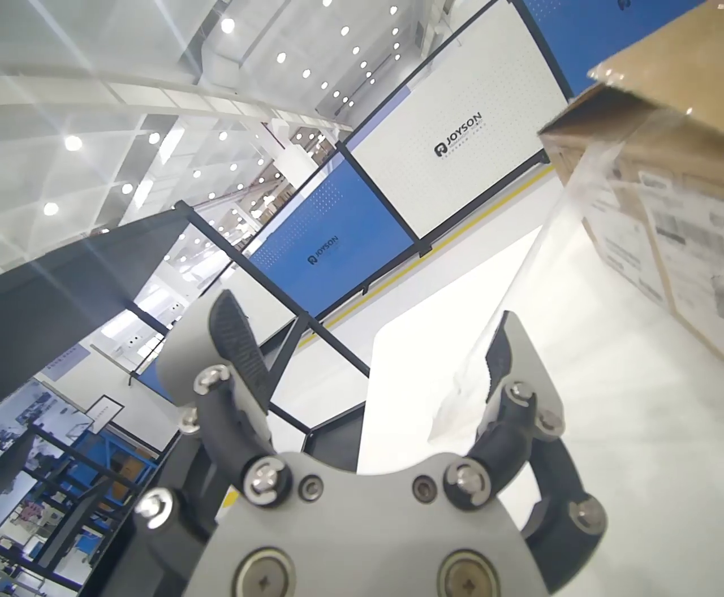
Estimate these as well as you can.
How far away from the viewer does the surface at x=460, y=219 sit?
About 230.1 cm.
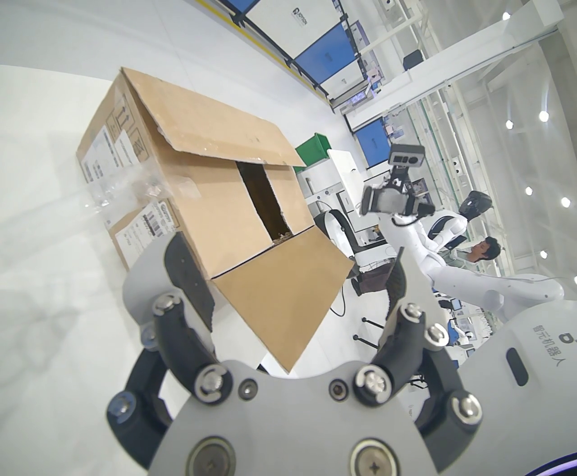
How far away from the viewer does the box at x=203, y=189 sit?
About 24.4 cm.
